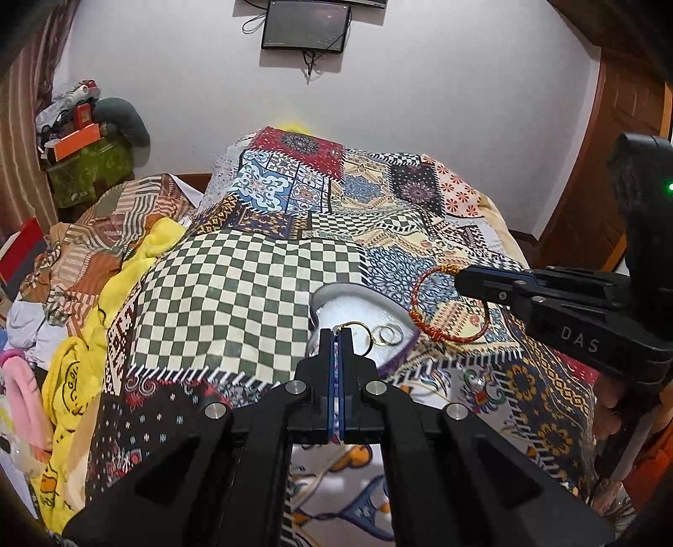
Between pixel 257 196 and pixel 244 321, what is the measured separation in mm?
299

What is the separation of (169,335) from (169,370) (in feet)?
0.12

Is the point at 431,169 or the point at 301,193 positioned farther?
the point at 431,169

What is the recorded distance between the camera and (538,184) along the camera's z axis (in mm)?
1493

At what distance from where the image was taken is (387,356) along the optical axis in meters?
0.19

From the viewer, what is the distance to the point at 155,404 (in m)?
0.15

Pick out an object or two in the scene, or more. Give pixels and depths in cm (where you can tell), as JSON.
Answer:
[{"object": "round silver tin", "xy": [361, 314], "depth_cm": 23.3}, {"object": "bangle", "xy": [445, 303]}, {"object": "dark screen", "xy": [304, 25]}, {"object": "yellow cloth", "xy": [71, 378]}, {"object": "patchwork bedspread", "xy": [252, 269], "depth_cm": 26.7}, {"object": "wooden door", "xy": [609, 126]}]

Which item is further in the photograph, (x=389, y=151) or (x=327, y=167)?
(x=389, y=151)

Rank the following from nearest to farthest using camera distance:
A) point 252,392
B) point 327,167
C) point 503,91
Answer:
point 252,392 < point 327,167 < point 503,91

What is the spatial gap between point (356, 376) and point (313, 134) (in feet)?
4.64

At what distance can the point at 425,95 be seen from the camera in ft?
3.66

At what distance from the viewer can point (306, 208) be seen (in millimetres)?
482

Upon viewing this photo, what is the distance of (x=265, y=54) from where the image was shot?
91.4 cm

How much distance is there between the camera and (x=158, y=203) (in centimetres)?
71.2

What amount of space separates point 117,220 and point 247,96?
899 millimetres

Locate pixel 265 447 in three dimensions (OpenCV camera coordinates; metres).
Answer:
(-0.018, 0.045, 0.053)

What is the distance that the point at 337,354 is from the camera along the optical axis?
10.5 centimetres

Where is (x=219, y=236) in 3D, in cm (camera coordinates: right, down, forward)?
(-14.4, -4.3, 29.1)
